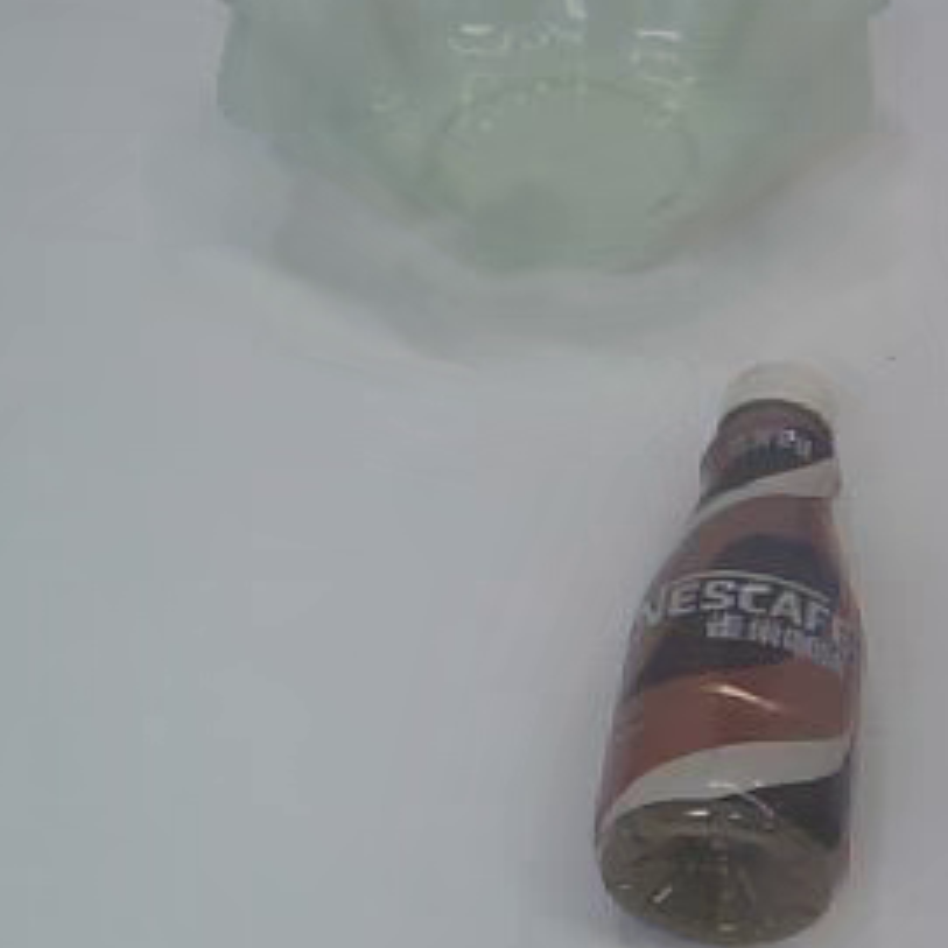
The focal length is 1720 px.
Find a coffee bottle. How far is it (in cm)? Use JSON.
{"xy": [732, 666], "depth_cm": 38.6}
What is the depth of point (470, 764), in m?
0.437
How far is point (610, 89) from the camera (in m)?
0.625
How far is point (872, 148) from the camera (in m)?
0.609
